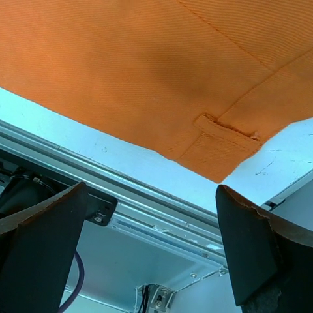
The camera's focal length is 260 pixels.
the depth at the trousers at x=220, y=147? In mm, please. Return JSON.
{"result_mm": 196}
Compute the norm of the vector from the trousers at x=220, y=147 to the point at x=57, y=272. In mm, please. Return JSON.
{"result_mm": 140}
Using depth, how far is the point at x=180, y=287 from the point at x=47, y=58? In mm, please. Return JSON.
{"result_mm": 458}
